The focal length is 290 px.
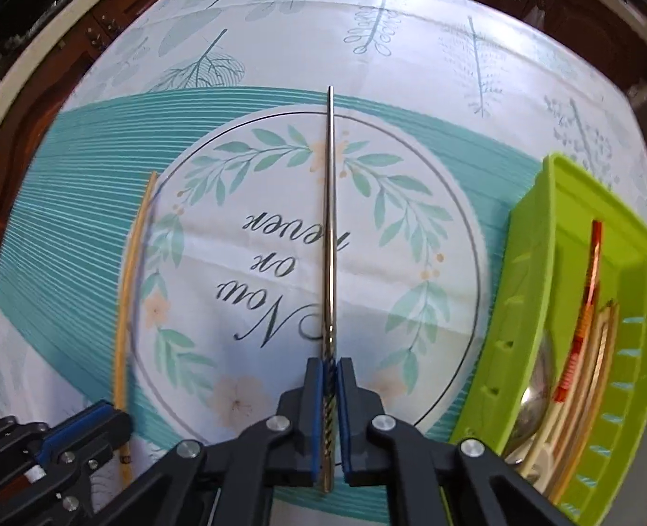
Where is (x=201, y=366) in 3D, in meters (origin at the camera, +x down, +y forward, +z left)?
(0.051, 0.130, 0.062)

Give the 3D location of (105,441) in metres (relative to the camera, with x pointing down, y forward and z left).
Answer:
(0.078, 0.085, 0.102)

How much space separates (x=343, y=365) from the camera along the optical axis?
112 millimetres

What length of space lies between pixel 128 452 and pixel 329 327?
14.9cm

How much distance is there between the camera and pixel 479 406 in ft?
0.331

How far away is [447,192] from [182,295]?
5.91 inches

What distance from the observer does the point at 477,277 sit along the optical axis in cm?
13.0

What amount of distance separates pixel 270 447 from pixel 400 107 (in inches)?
7.11

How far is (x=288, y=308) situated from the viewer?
0.133 metres

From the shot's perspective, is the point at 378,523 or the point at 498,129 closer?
the point at 378,523

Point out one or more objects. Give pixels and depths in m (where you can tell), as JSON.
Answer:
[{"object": "red-striped chopstick", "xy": [588, 288]}, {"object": "spoon", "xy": [532, 405], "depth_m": 0.096}]

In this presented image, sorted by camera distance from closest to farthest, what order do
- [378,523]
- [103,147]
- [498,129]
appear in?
[378,523]
[498,129]
[103,147]

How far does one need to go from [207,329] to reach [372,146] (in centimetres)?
13.0

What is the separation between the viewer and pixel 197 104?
6.55 inches

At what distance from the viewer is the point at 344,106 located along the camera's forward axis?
15.6cm

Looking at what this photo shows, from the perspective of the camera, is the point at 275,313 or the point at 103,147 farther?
the point at 103,147

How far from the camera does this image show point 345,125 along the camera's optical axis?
0.153 meters

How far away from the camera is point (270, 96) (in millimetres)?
162
